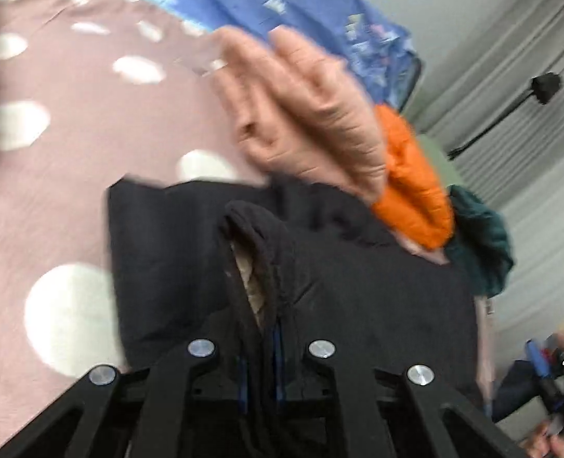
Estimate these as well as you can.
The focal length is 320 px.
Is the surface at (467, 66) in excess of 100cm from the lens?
Yes.

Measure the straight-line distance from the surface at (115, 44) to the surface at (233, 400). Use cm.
Approximately 49.8cm.

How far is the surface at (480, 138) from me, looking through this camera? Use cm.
Roughly 138.7cm from the viewpoint.

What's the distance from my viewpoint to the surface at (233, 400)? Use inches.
Around 2.7in.

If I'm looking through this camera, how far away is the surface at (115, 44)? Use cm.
The surface at (115, 44) sits about 37.3cm away.

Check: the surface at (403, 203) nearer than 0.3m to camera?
No.

